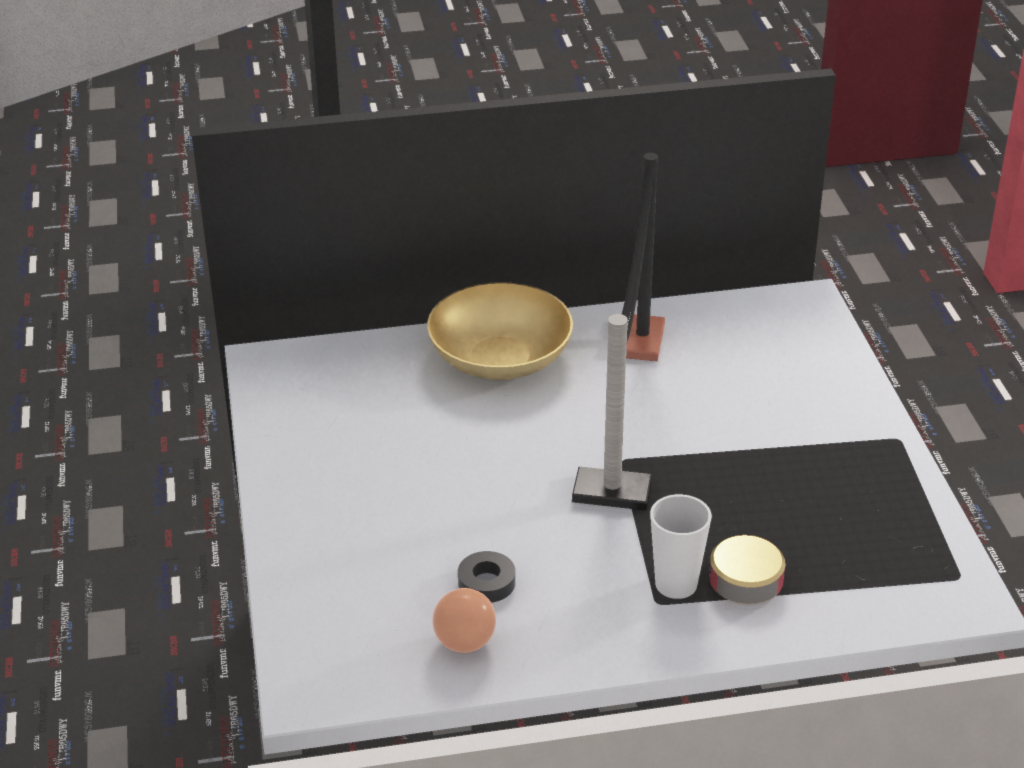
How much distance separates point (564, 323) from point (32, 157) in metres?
2.018

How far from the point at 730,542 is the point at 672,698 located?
28.81 inches

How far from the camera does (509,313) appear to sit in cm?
250.5

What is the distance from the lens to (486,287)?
98.44 inches

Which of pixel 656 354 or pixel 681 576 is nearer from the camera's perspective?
pixel 681 576

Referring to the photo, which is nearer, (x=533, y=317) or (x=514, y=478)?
(x=514, y=478)

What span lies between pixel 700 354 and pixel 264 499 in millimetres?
625

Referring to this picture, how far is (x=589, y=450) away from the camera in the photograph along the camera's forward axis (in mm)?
2302

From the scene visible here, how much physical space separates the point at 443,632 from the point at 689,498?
31.7 centimetres

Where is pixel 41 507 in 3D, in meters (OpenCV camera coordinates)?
(-0.804, 0.211, 3.139)

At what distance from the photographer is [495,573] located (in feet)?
6.963

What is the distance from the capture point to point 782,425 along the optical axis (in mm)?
2339

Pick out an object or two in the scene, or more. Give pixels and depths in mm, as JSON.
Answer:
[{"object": "cup", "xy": [678, 543], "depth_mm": 2027}]

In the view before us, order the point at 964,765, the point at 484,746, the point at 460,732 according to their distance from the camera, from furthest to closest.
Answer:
the point at 460,732
the point at 964,765
the point at 484,746

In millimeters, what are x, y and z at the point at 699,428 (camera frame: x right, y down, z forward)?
(238, 57, 2335)

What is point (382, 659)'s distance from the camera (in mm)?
2019

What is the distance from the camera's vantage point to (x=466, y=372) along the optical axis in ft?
7.817

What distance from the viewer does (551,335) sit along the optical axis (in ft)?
8.090
